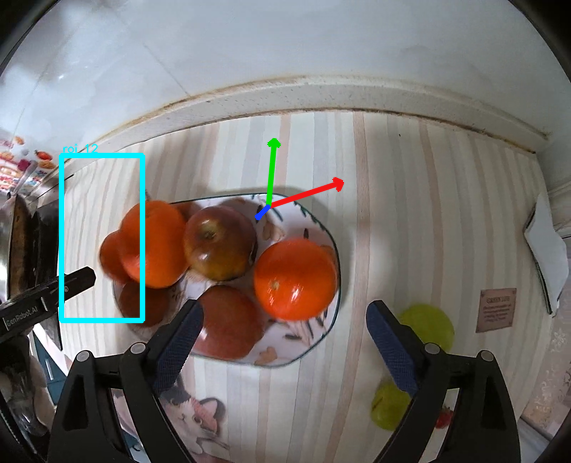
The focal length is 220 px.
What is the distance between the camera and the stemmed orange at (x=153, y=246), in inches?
It's 6.5 inches away.

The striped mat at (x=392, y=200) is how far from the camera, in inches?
The striped mat at (x=392, y=200) sits about 7.9 inches away.

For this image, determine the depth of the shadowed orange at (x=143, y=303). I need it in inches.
Roughly 7.4 inches from the viewpoint.

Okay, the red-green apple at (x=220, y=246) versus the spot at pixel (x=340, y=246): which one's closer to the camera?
That would be the red-green apple at (x=220, y=246).

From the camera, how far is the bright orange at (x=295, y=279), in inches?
Roughly 5.8 inches from the viewpoint.

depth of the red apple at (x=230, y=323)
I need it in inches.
It's about 6.0 inches away.

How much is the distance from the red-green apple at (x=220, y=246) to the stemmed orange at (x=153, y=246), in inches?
I get 2.4 inches.

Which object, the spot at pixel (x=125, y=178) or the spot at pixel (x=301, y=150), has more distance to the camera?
The spot at pixel (x=125, y=178) is deeper.

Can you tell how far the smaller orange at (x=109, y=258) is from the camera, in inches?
It's roughly 7.2 inches from the lens.

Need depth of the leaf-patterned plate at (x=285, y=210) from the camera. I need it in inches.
Approximately 7.7 inches.

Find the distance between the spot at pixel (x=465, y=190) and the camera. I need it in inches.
Looks like 7.2 inches.

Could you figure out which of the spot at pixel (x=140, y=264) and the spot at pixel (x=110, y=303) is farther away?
the spot at pixel (x=110, y=303)

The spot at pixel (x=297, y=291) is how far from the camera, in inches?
5.8 inches from the camera.

